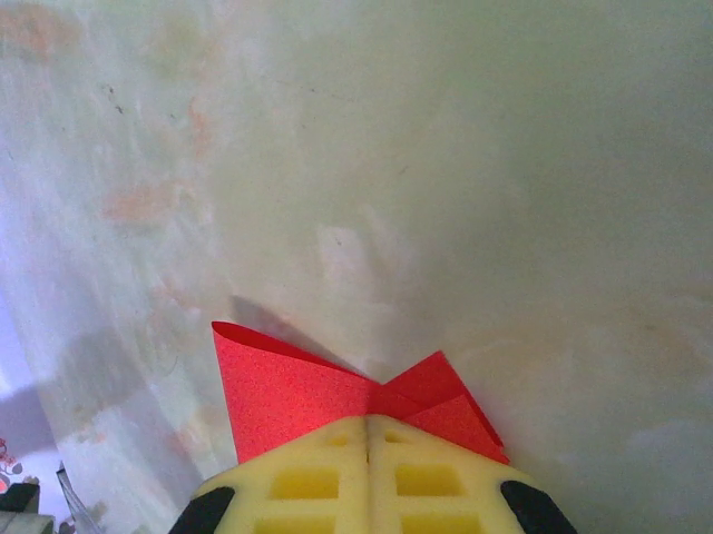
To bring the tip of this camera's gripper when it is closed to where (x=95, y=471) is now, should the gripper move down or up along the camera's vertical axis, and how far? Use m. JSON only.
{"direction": "down", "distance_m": 0.144}

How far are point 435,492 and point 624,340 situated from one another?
40 millimetres

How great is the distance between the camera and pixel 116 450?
0.292m

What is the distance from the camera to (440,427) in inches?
3.08

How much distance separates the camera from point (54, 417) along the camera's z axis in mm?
478

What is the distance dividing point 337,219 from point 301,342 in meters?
0.035

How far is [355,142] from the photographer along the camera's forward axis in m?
0.077

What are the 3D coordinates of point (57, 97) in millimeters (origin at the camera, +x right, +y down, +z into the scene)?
(-128, -72, 181)

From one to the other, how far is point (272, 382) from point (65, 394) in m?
0.371

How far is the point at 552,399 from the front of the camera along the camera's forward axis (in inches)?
2.54

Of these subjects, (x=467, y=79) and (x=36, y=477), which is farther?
(x=36, y=477)

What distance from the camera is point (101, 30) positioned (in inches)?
5.33

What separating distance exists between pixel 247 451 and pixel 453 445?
0.070 meters

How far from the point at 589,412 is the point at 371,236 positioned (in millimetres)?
45

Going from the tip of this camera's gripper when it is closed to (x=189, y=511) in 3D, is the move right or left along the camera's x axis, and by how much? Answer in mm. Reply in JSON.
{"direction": "left", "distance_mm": 25}

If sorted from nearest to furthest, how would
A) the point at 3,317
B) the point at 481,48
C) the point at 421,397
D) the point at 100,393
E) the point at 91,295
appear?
the point at 481,48 → the point at 421,397 → the point at 91,295 → the point at 100,393 → the point at 3,317

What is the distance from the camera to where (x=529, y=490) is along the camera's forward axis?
6.2 centimetres

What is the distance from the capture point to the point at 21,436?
58.3 cm

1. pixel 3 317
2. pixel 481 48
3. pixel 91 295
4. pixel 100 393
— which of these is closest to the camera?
pixel 481 48

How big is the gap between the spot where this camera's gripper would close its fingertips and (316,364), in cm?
1.9

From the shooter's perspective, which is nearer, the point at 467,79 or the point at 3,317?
the point at 467,79

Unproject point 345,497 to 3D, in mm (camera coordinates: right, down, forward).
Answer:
(-2, 33, 61)

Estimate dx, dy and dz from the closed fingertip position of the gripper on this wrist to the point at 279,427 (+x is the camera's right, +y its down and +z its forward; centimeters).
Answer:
(-2.2, 0.4, 1.6)

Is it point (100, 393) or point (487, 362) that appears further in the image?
point (100, 393)

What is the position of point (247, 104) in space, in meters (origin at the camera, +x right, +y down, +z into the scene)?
(-0.025, -0.036, 0.095)

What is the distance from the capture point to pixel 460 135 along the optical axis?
6.3 cm
